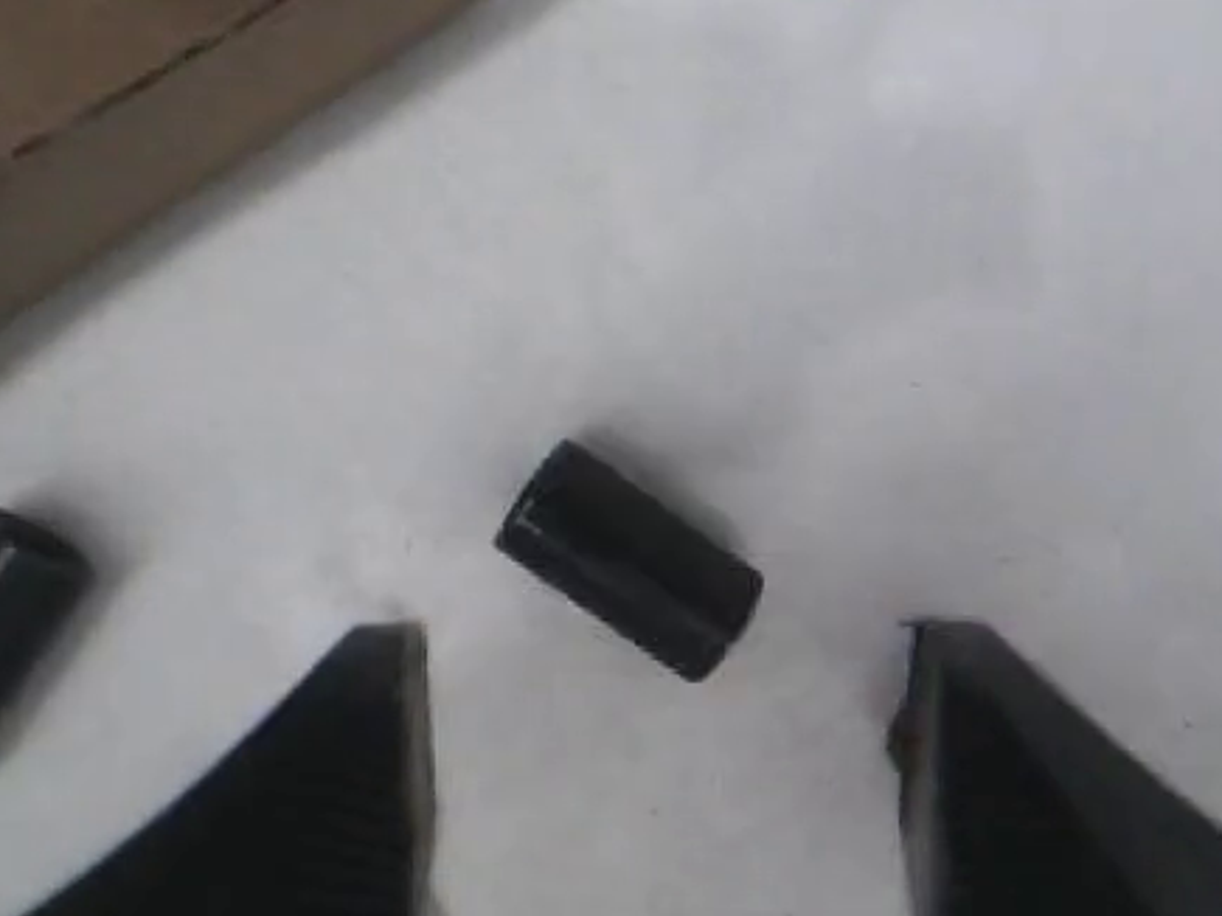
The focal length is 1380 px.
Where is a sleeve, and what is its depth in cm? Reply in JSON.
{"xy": [627, 560], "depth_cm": 18.1}
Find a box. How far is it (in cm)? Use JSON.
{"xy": [99, 181], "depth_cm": 15.6}
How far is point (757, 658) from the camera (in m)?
0.200
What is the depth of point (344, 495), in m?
0.193
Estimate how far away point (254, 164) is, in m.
0.193
